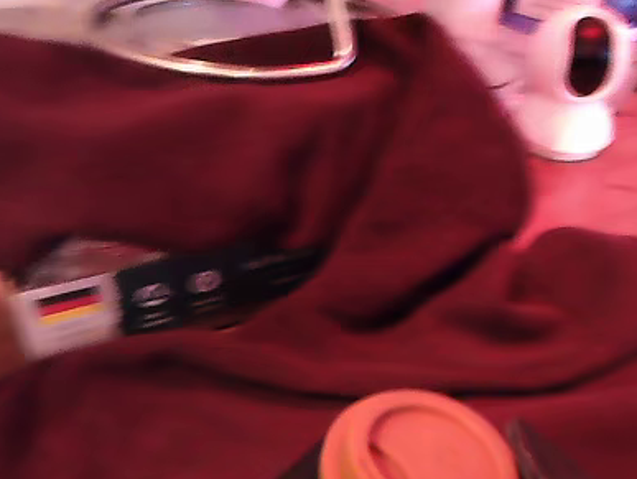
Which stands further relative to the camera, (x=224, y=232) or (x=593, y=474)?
(x=224, y=232)

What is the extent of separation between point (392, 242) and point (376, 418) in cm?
28.2

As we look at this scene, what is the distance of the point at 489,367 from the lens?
36.2cm

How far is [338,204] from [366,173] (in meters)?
0.022

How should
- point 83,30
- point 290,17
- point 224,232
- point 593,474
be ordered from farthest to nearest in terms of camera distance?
point 290,17 → point 83,30 → point 224,232 → point 593,474

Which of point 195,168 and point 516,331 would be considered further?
point 516,331

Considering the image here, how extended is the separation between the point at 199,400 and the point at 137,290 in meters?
0.062

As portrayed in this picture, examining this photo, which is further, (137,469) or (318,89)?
(318,89)

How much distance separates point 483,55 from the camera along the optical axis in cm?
66.5

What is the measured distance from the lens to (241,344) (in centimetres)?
35.6

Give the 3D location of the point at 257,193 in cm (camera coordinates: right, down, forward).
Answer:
(-2.8, -2.1, 35.3)

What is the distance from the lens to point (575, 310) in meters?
0.395

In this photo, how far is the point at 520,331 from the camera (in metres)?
0.381

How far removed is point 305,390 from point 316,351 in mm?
22

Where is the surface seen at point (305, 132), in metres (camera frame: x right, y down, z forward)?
(-0.006, -0.051, 0.363)

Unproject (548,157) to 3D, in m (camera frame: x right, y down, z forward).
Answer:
(0.195, -0.070, 0.617)

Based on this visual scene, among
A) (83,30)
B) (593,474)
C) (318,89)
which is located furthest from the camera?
(83,30)

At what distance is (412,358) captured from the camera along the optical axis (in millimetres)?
366

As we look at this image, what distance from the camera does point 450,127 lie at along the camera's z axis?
0.388m

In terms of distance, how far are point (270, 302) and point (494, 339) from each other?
0.124 metres

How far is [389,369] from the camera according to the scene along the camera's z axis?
0.359 m

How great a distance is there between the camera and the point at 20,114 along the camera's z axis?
1.071 feet
